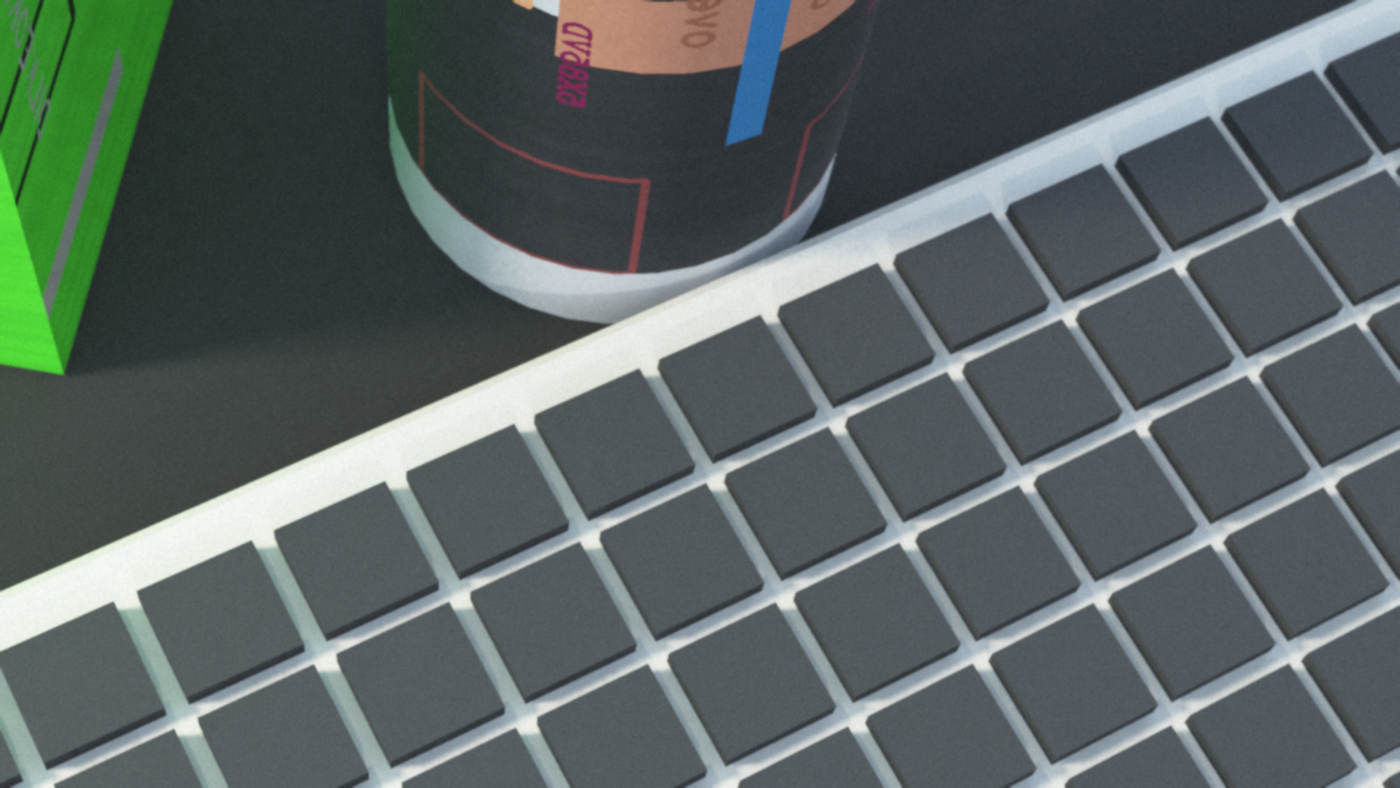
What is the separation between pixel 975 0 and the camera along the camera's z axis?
0.397 metres

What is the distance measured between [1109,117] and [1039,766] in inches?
3.99

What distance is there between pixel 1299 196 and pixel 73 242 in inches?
6.90

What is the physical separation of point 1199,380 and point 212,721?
0.143m

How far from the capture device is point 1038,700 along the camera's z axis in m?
0.328

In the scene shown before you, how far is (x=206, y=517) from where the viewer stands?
33.1 centimetres

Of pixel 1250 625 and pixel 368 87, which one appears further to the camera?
pixel 368 87

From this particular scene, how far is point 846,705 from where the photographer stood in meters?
0.329

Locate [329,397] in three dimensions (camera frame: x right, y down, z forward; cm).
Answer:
(-5.2, 0.0, 35.6)

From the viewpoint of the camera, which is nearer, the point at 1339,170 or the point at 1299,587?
the point at 1299,587

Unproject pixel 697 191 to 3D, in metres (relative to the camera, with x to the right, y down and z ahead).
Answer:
(0.000, -0.027, 0.335)

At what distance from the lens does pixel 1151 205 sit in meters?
0.364

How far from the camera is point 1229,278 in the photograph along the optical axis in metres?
0.359

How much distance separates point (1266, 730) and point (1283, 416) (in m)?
0.048

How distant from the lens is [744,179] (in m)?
0.337

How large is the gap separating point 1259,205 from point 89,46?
0.165 metres

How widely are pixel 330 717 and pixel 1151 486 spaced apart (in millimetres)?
114

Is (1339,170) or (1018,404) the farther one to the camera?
(1339,170)

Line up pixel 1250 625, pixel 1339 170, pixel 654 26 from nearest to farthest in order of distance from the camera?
pixel 654 26 < pixel 1250 625 < pixel 1339 170

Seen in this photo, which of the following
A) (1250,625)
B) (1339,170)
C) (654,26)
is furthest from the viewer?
(1339,170)

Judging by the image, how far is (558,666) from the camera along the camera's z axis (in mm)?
324

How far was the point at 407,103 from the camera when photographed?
13.65 inches

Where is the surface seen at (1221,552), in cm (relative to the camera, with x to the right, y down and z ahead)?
(7.1, 2.2, 34.4)
